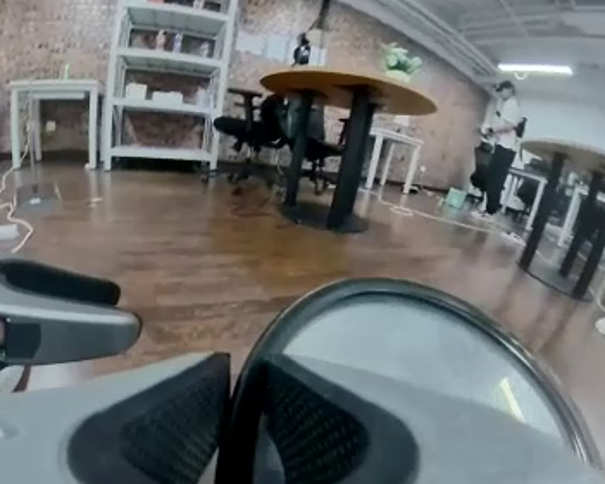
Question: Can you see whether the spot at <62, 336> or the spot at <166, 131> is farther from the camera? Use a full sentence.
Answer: Measured from the camera, the farther of the spot at <62, 336> and the spot at <166, 131> is the spot at <166, 131>.

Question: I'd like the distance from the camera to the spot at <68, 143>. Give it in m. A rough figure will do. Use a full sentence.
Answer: The spot at <68, 143> is at a depth of 1.8 metres.

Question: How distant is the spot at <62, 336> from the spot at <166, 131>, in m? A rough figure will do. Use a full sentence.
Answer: The distance of the spot at <166, 131> from the spot at <62, 336> is about 2.9 metres.

